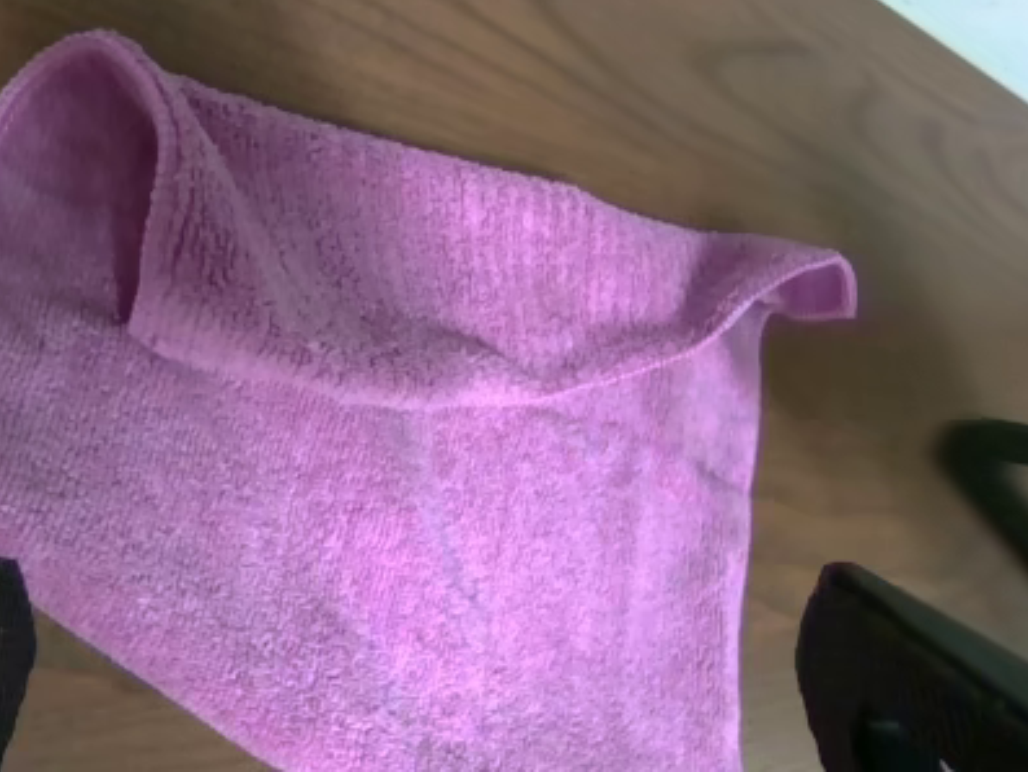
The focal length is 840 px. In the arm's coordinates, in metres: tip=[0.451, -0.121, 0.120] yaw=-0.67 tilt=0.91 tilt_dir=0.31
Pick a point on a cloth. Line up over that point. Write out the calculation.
Cloth: at (317, 384)
Where the gripper would land: (97, 567)
Gap right in the image ≈ 0.048 m
Gap up in the image ≈ 0.046 m
Image right, in the arm's axes = (cos(yaw), sin(yaw)) = (cos(-0.67), sin(-0.67)) = (0.784, -0.621)
Image up, in the arm's axes = (-sin(yaw), cos(yaw)) = (0.621, 0.784)
Move = gap right · image right + gap up · image up = 0.048 · (0.784, -0.621) + 0.046 · (0.621, 0.784) = (0.066, 0.006) m
Goal = tip + move = (0.451, -0.121) + (0.066, 0.006) = (0.517, -0.115) m
Length of the move = √(0.066² + 0.006²) = 0.066 m
Already lined up (within 0.02 m)? 0.066 ≥ 0.02, so no
